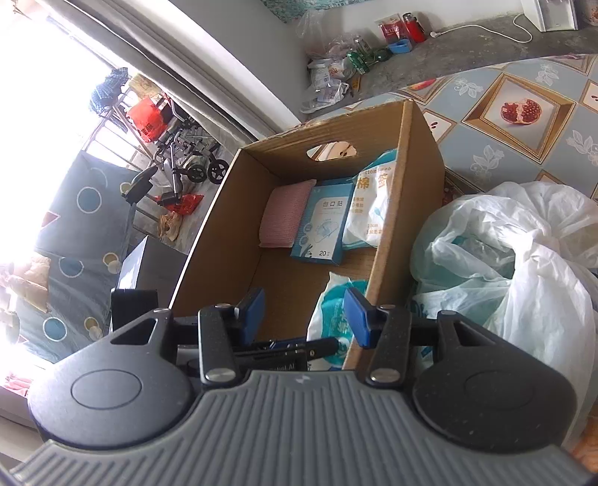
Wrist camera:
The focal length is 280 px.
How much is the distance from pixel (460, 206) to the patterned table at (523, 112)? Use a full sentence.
The 3D distance between pixel (460, 206) and the patterned table at (523, 112) comes to 25 cm.
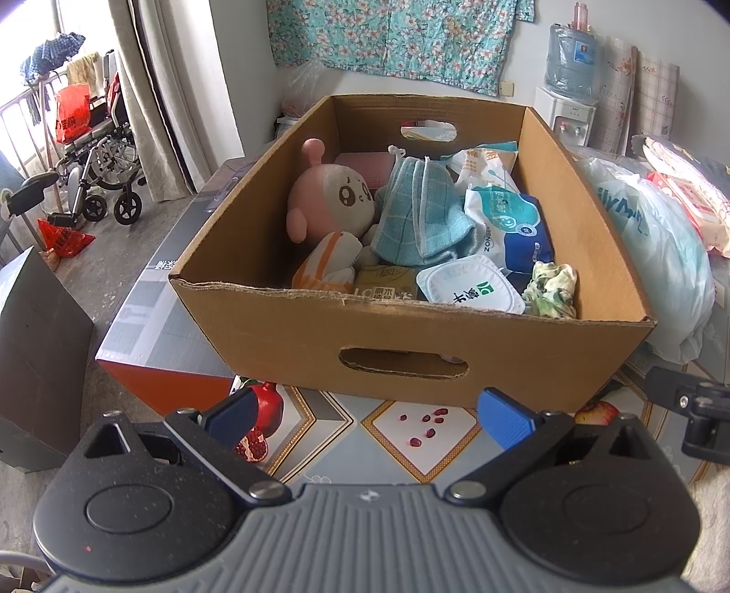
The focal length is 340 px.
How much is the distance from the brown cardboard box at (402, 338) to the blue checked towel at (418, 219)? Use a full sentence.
The 3D distance between the brown cardboard box at (402, 338) and the blue checked towel at (418, 219) comes to 19 cm.
